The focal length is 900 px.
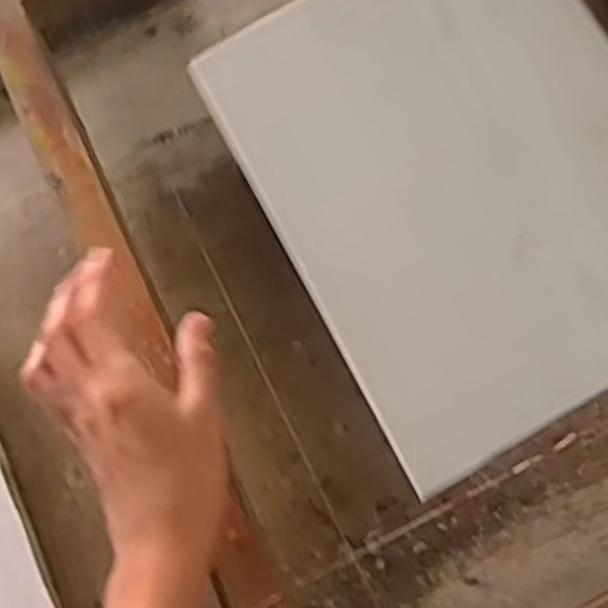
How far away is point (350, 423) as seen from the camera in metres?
0.510

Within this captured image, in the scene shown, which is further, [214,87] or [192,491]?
[214,87]

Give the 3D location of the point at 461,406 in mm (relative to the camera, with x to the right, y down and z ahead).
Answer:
(81, 52, 452)

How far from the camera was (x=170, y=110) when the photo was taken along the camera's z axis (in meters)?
0.583

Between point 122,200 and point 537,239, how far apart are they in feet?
0.830

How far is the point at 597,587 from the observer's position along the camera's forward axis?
1.525ft

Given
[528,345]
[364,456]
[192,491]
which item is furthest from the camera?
[364,456]

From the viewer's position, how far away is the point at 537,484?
0.483 meters

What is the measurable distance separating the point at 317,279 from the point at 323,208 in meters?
0.039

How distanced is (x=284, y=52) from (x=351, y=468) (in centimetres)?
23.5

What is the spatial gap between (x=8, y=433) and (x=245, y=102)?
22.5cm

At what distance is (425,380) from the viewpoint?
0.459m

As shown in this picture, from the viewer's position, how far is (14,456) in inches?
20.59

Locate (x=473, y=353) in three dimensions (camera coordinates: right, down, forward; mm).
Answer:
(88, 26, 457)

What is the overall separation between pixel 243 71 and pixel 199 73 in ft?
0.081

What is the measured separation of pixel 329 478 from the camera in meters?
0.500

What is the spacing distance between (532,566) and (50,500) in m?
0.263

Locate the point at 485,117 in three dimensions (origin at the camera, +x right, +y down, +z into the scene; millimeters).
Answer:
(99, -101, 477)

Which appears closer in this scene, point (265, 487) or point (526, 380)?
point (526, 380)

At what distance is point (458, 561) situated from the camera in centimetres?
47.6

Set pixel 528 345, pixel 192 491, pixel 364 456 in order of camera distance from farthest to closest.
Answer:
pixel 364 456, pixel 528 345, pixel 192 491

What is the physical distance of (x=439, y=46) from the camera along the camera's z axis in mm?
490

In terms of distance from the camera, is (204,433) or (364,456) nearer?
(204,433)
